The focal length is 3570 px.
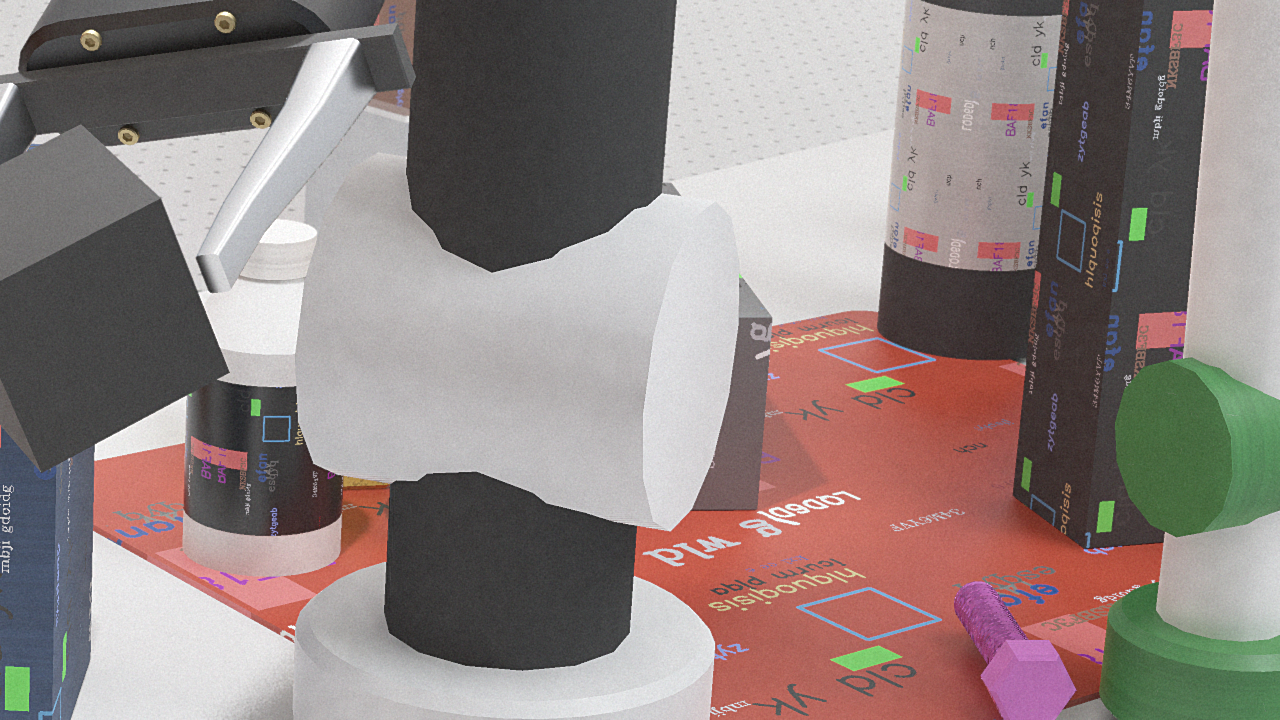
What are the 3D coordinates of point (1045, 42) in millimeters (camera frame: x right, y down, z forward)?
(169, -132, 1488)

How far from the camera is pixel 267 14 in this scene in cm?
81.7

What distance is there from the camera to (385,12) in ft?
11.82

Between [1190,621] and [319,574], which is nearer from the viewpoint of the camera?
[1190,621]

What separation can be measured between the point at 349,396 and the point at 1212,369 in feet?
0.89

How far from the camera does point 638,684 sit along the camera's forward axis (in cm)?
107.3

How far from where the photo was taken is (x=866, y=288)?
162.8 cm

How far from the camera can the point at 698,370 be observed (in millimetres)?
1078

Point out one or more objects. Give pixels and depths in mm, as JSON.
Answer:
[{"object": "bottle", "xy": [256, 430], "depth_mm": 1216}]

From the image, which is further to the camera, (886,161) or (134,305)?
(886,161)

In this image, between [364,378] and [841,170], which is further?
[841,170]

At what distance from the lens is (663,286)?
1.03 metres

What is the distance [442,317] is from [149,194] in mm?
301

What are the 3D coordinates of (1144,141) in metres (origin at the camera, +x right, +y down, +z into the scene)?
(0.179, -0.077, 1.266)

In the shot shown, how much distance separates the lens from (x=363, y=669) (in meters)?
1.07

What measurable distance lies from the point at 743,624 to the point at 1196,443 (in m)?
0.18

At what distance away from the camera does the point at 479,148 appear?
3.394 ft

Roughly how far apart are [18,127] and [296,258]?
382 mm
